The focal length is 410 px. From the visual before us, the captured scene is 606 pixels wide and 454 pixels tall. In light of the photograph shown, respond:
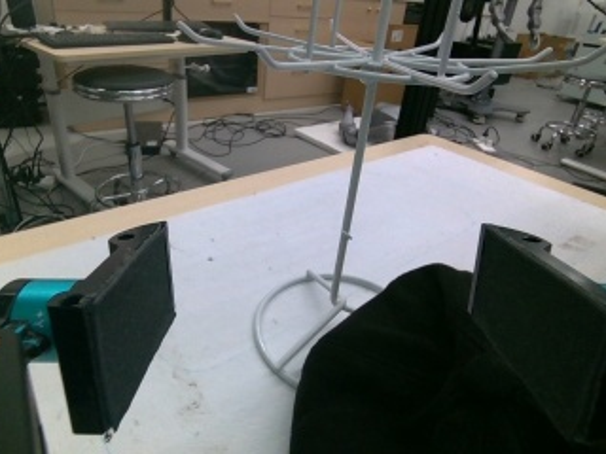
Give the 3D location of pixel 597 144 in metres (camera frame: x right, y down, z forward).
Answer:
(2.246, -0.630, 3.234)

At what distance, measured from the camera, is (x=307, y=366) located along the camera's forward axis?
0.25 meters

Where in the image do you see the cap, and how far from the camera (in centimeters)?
(411,377), 22.1 centimeters

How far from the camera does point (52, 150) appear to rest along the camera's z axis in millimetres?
2050

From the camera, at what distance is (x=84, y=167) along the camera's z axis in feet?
6.43

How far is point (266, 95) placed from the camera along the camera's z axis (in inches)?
116.54

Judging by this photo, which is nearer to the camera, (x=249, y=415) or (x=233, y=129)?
(x=249, y=415)

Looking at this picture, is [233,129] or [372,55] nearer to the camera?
[372,55]

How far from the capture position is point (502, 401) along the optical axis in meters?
0.18

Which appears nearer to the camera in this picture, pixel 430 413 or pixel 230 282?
pixel 430 413

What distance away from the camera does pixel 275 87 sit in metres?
2.98

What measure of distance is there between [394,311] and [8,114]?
8.778 feet

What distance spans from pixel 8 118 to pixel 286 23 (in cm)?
182.3

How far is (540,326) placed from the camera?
82 mm

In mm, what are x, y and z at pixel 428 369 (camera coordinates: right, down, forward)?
(67, 76, 222)

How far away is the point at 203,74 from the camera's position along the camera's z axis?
8.602 ft

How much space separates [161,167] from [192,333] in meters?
1.89

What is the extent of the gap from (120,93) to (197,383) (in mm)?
1154
